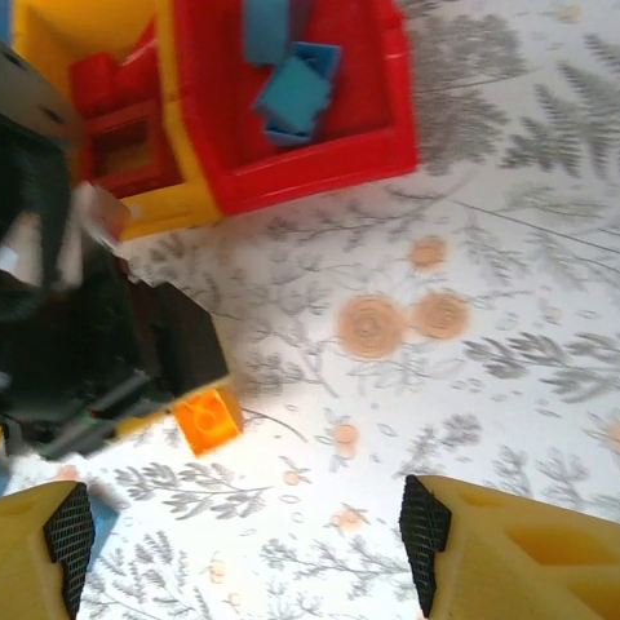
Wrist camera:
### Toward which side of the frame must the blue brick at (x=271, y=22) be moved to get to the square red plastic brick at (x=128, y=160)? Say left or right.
Left.

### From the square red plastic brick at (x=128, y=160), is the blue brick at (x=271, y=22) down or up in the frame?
Up.

